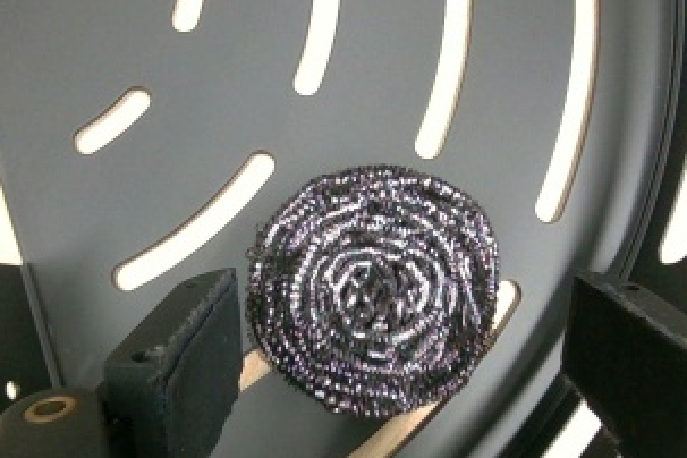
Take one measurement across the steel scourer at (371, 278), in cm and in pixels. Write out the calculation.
Real size ≈ 5.5 cm
Edge pixels: (371, 166), (371, 418)
Size in the image = 418 - 166 = 252 px
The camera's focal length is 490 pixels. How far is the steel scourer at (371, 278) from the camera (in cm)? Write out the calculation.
Distance = focal length × real size / size in the image = 490 × 5.5 / 252 = 10.7 cm
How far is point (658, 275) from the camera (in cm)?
13.4
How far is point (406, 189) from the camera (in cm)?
10.7
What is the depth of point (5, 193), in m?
0.141
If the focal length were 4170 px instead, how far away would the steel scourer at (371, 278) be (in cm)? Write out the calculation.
Distance = focal length × real size / size in the image = 4170 × 5.5 / 252 = 91.0 cm
